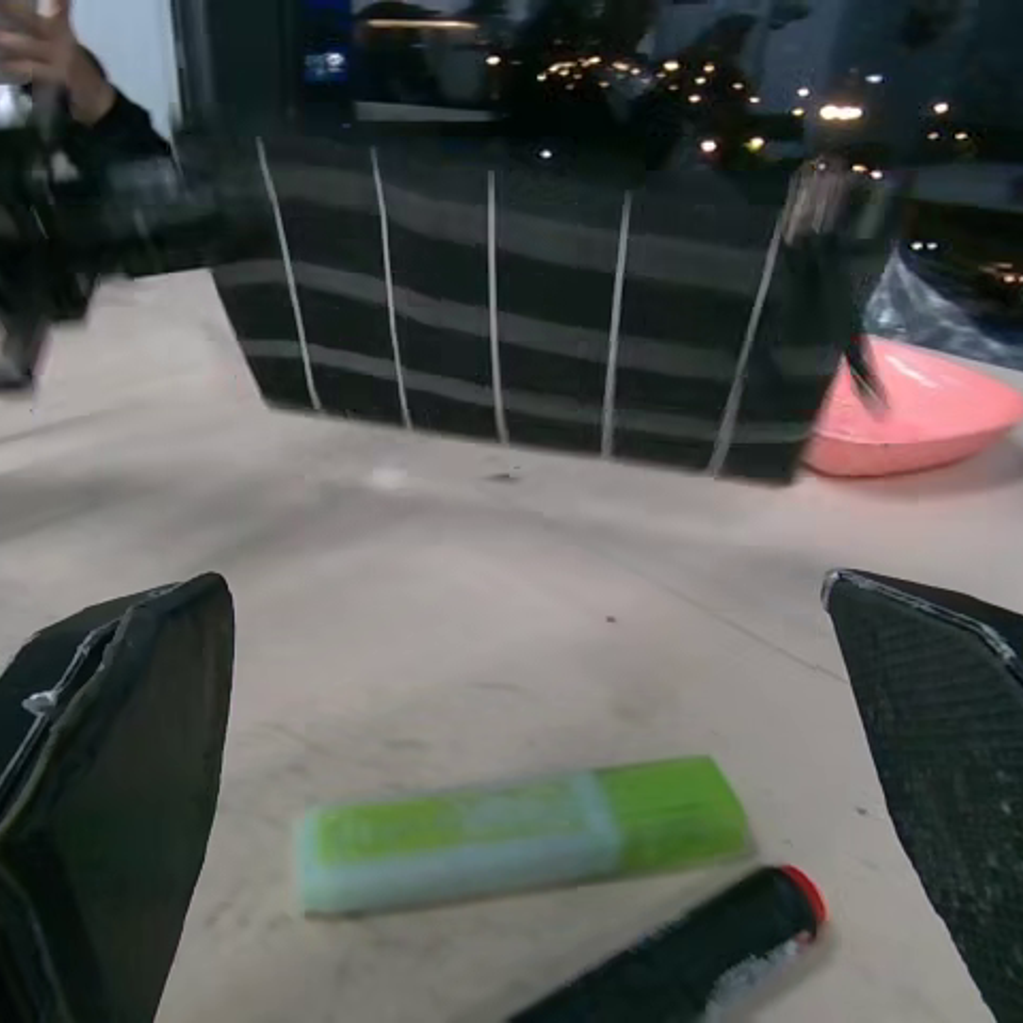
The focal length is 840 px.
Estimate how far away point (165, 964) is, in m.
0.073
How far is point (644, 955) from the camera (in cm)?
17.3
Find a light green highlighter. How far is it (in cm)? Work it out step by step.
Location: (591, 825)
Edge pixels: (297, 866), (741, 806)
Size in the image = sqrt((741 - 297)^2 + (866 - 806)^2) = 448 px
Real size: about 10.9 cm
Distance from the camera = focal length * real size / size in the image = 840 * 10.9 / 448 = 20.4 cm
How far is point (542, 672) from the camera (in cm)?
27.1
